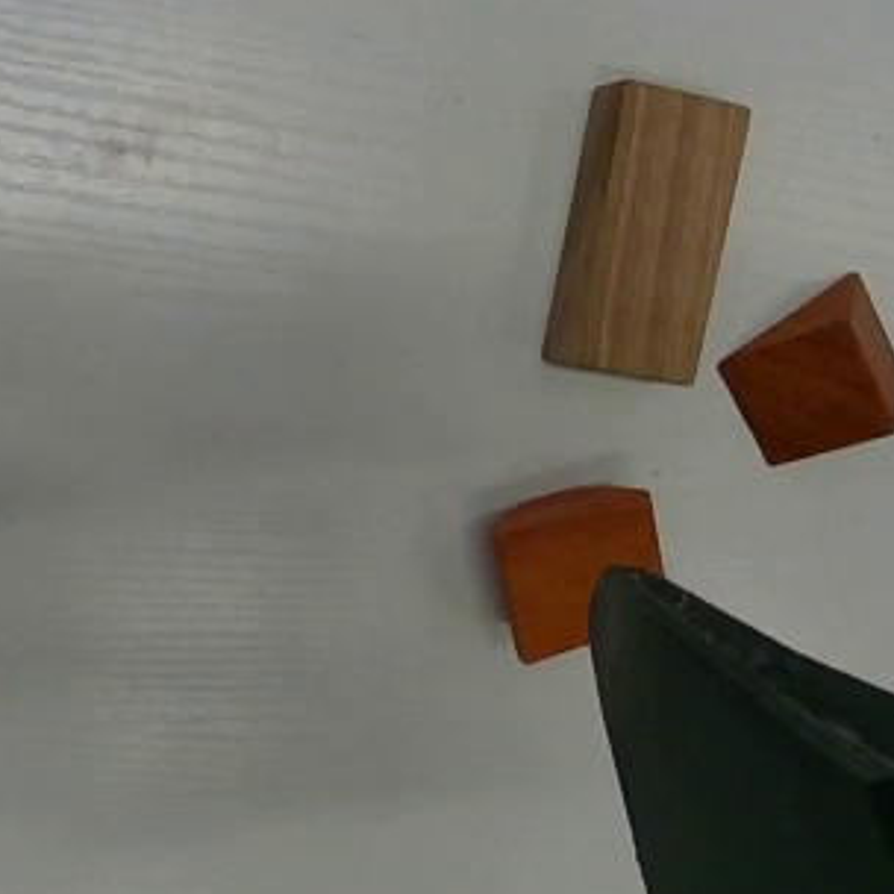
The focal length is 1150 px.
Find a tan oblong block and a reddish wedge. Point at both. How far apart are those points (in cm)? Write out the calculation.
Tan oblong block: pixel (648, 230), depth ≈ 23.5 cm
Reddish wedge: pixel (813, 372), depth ≈ 25.1 cm
Difference in the image plane ≈ 5.0 cm
Depth difference = 25.1 - 23.5 = 1.6 cm
Straight-line distance = sqrt(difference in the image plane^2 + depth difference^2) = sqrt(5.0^2 + 1.6^2) = 5.2 cm
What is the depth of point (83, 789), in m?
0.245
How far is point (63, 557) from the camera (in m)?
0.235
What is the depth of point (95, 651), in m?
0.240
